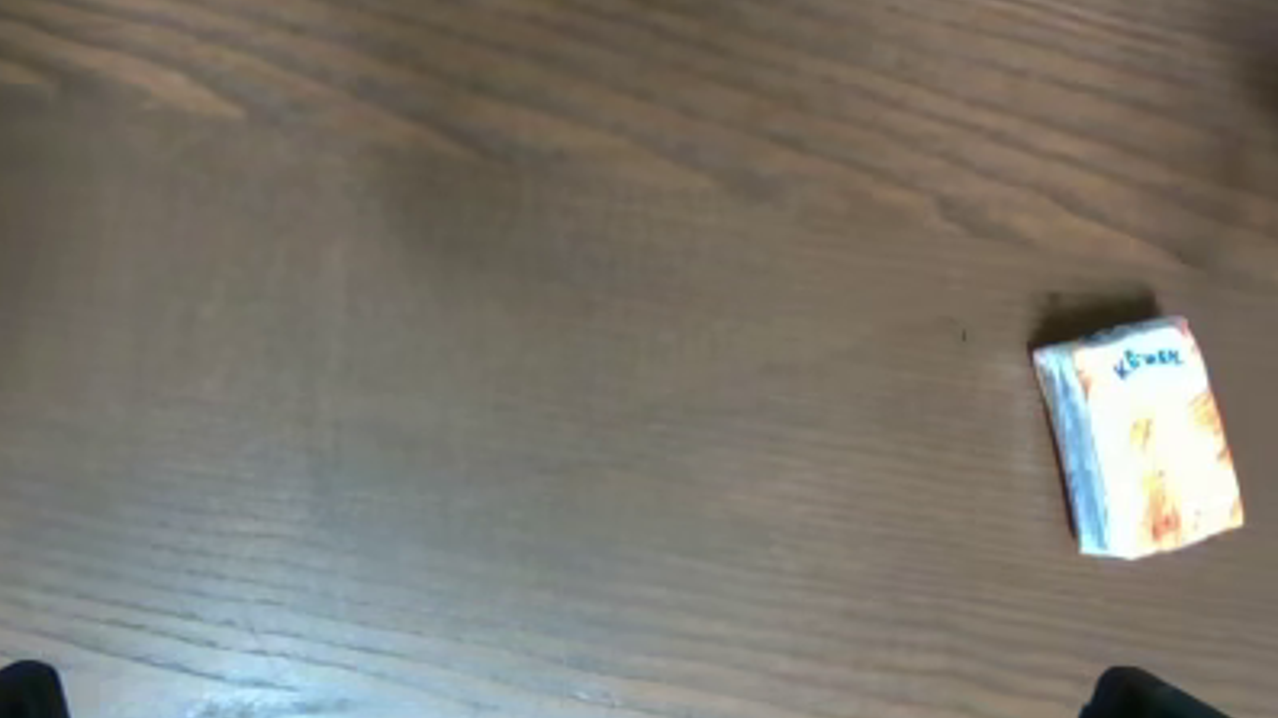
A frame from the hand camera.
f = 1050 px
Q1. Would a ruler show the small orange tissue packet as wider than 4 inches?
A1. no

Q2. Actual length of the small orange tissue packet, please. Use inches. Number only.
A2. 3.0

Q3. Report the depth value at the small orange tissue packet. Use inches. Number only.
A3. 13.6

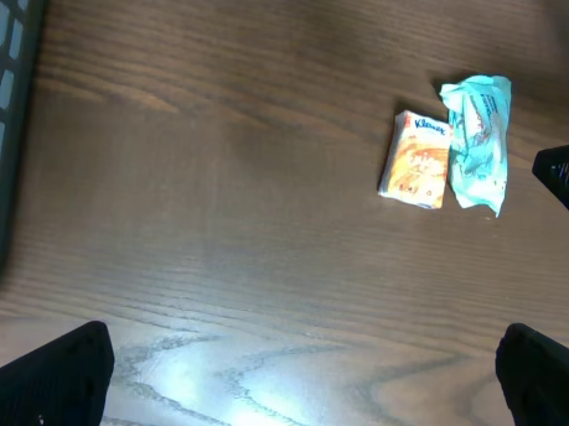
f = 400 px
Q4. Would a ruler show the orange packet near (415,171) as wider than 1 inch?
A4. yes

Q5. Actual length of the orange packet near (415,171), please. Use inches. Number only.
A5. 2.9

Q6. Report the depth value at the teal packet near (476,98). Use inches. Number only.
A6. 13.3

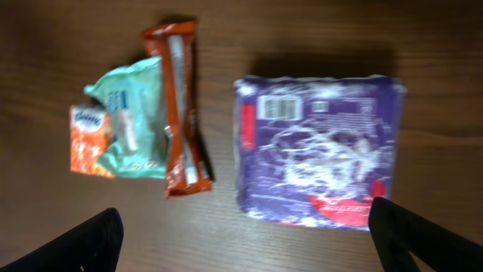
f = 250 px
Q7. Would a ruler show the purple snack bag as wider than 2 inches?
A7. yes

Q8. Report the depth value at the green packet. Use inches. Number only.
A8. 8.9

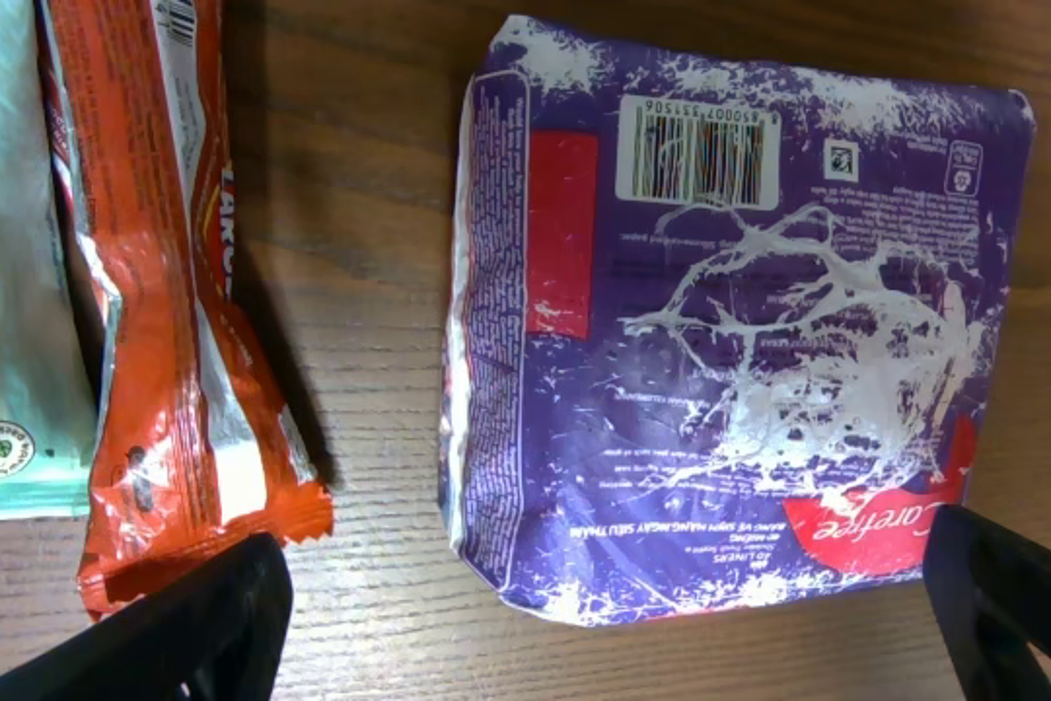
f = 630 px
Q9. Report the depth value at the green packet. Use inches. Number only.
A9. 4.6

